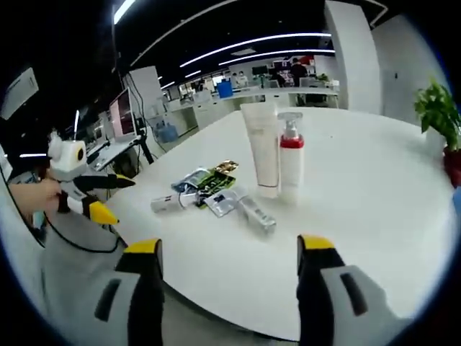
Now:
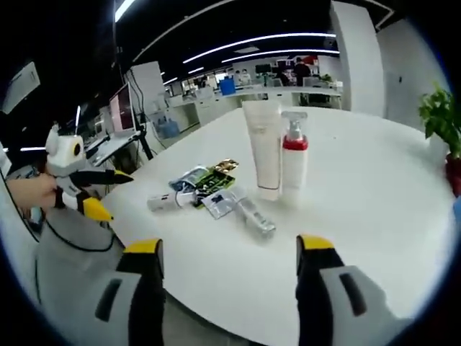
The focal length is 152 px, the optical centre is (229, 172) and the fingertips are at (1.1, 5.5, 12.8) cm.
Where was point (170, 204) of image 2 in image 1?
[173, 205]
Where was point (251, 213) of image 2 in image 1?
[252, 210]
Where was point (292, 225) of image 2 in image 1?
[292, 221]
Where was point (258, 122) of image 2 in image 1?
[256, 124]
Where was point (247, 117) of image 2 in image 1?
[246, 119]
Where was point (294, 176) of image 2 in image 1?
[291, 174]
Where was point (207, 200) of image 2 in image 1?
[210, 200]
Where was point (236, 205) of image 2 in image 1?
[238, 203]
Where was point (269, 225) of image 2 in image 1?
[270, 220]
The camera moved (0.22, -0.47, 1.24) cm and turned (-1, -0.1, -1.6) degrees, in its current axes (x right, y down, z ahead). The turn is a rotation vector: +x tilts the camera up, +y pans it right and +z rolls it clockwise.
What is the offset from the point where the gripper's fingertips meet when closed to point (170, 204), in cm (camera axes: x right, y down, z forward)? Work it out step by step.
Same point in image 1: (173, 205)
Lens distortion: small
With the camera's turn undone = (173, 205) rotated by (1, 0.1, 1.6) degrees = (173, 201)
Shift in x = 173 - 170 = 3 px, too small to triangulate
Depth by eye ≈ 30.9 cm
Right of the camera ≈ -12.9 cm
Down from the camera ≈ 7.1 cm
From the fingertips = (right, down, depth) - fingertips = (-12.9, 7.1, 30.9) - (1.1, 5.5, 12.8) = (-14.0, 1.6, 18.1) cm
Would closing now pinch that exact spot? no
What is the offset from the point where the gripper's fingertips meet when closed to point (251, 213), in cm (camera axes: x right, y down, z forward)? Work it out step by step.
Same point in image 1: (252, 210)
Lens distortion: small
With the camera's turn undone = (252, 210) rotated by (1, 0.1, 1.6) degrees = (251, 208)
Shift in y = 208 - 213 = -5 px, too small to triangulate
Depth by eye ≈ 23.3 cm
Right of the camera ≈ 3.5 cm
Down from the camera ≈ 6.5 cm
From the fingertips = (right, down, depth) - fingertips = (3.5, 6.5, 23.3) - (1.1, 5.5, 12.8) = (2.4, 1.0, 10.5) cm
Would closing now pinch that exact spot? no
